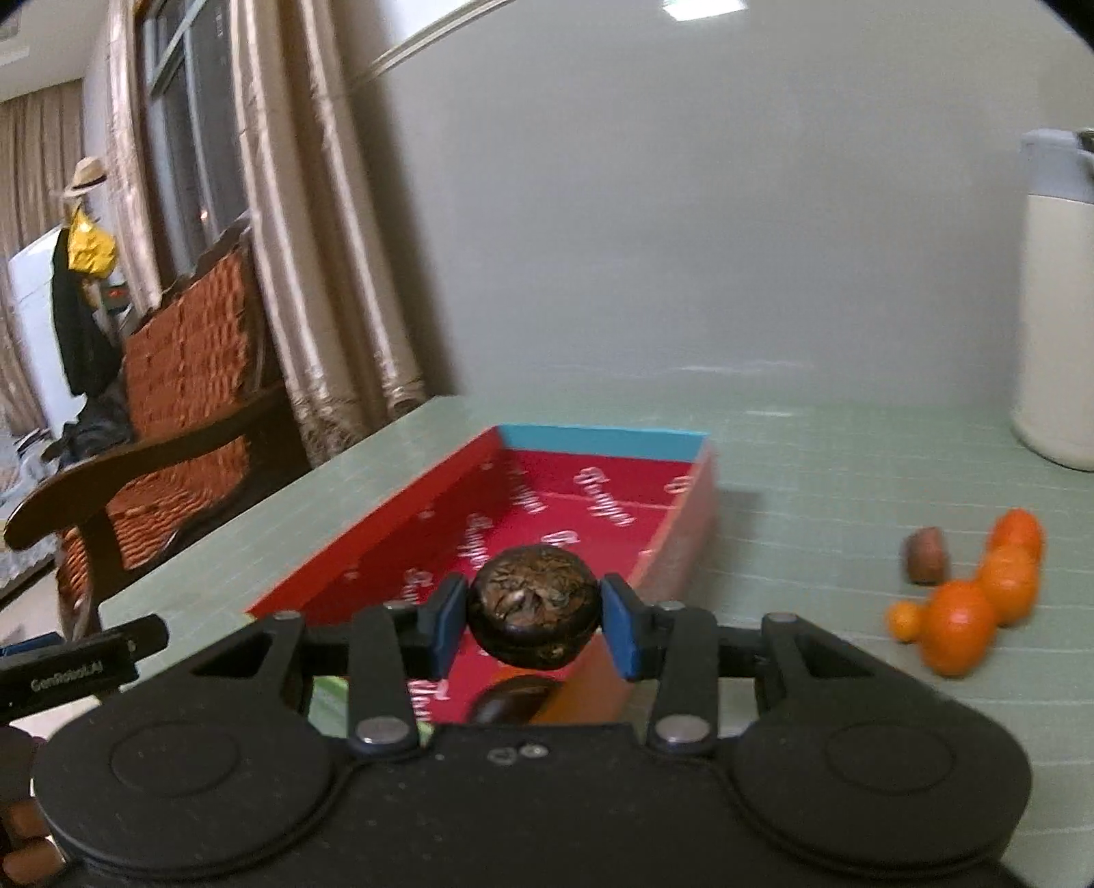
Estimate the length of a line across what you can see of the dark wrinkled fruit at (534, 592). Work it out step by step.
Real size ≈ 3.1 cm
Opposite edges: (534, 544), (534, 669)
Size in the image = 669 - 544 = 125 px
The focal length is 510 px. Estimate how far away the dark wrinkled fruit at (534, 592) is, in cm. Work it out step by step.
Distance = focal length · real size / size in the image = 510 · 3.1 / 125 = 12.6 cm
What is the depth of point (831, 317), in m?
0.430
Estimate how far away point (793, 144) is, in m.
0.371
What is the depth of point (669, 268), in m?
0.510
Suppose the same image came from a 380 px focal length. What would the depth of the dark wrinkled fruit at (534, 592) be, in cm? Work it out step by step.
Distance = focal length · real size / size in the image = 380 · 3.1 / 125 = 9.4 cm
